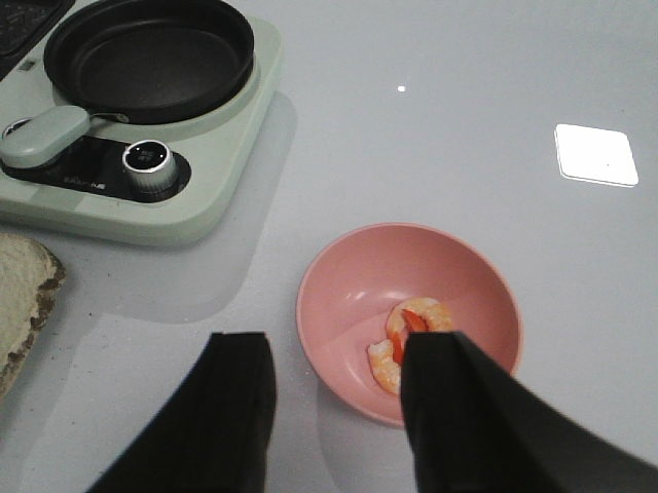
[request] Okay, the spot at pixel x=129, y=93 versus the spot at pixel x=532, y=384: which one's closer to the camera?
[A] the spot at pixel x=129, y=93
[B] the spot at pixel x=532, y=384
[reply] B
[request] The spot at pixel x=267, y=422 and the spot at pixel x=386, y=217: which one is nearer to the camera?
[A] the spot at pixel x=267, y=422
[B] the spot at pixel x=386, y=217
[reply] A
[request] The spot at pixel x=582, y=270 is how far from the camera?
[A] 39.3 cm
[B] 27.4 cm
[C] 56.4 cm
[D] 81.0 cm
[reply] A
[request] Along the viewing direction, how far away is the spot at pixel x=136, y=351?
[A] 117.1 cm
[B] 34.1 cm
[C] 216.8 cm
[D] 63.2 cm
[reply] B
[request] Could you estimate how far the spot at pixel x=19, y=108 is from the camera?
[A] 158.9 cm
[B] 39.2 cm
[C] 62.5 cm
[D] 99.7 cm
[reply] B
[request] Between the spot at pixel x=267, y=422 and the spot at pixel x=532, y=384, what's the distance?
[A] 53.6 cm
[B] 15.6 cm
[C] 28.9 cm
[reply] C
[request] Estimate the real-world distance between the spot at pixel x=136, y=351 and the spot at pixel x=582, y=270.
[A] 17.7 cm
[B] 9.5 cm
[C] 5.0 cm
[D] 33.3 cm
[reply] D
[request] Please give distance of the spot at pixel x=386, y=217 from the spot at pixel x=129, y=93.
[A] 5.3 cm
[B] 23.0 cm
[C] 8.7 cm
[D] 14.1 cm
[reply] B
